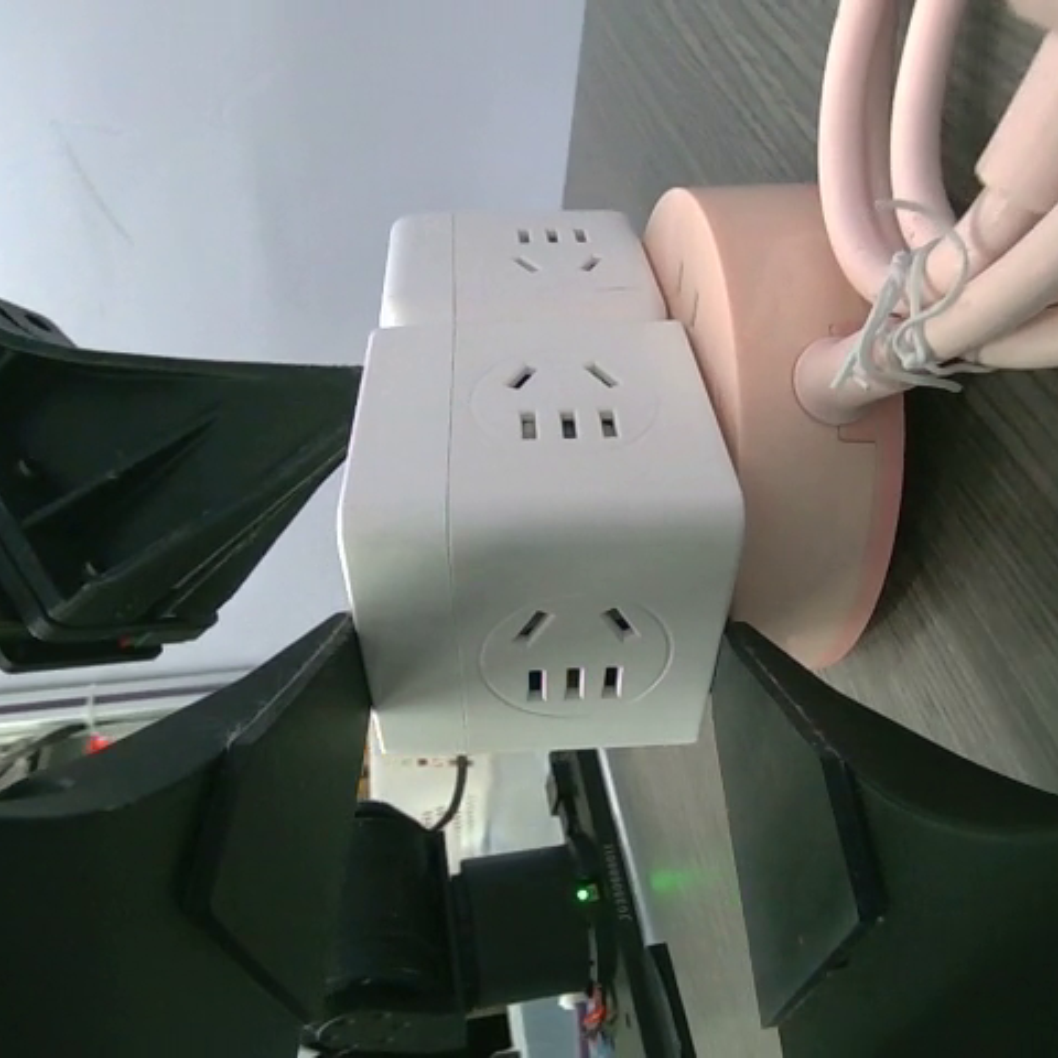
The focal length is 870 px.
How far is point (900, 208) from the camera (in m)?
0.129
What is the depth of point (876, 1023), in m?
0.073
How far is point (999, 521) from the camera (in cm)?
13.0
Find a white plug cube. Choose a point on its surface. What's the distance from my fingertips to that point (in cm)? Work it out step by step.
Where the fingertips would meet: pixel (544, 632), depth ≈ 14.9 cm
White plug cube: pixel (541, 523), depth ≈ 12.1 cm
Ahead = object depth - fingertip depth = 12.1 - 14.9 = -2.8 cm
Right of the fingertips ≈ 0.0 cm
Down from the fingertips ≈ -1.9 cm
Straight-line distance = sqrt(ahead^2 + right^2 + down^2) = sqrt((-2.8)^2 + 0.0^2 + (-1.9)^2) = 3.4 cm
